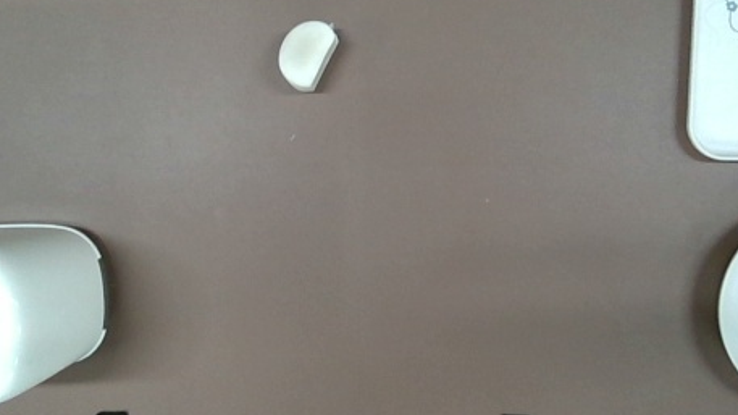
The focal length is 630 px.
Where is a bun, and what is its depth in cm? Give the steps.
Location: (307, 55)
Endpoints: (289, 85), (321, 21)
Span in pixels = √((321 − 289)² + (85 − 21)²) = 72 px
Real span ≈ 6.5 cm
Depth = focal length × real span ÷ span in pixels = 630 × 6.5 ÷ 72 = 56.9 cm
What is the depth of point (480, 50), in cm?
59.7
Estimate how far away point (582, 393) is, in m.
0.612
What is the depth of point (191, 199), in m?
0.612
